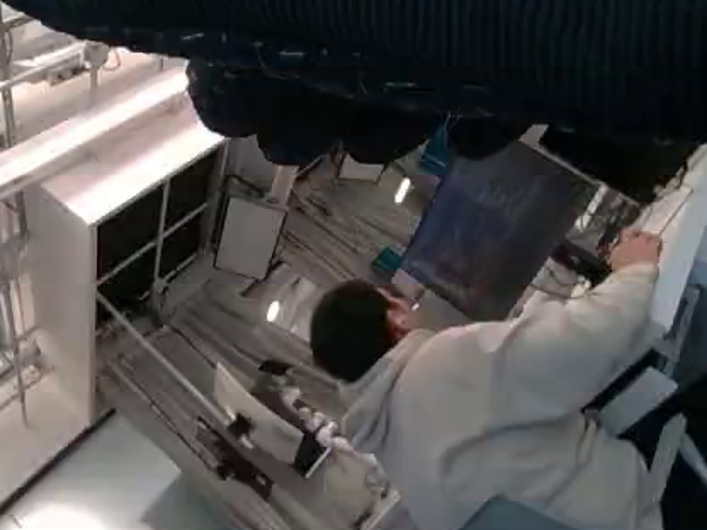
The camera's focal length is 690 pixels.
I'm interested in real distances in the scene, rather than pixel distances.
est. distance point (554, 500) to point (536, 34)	109 cm
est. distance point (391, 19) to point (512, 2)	1 cm
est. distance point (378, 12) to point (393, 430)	111 cm
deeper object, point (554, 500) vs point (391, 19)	point (554, 500)
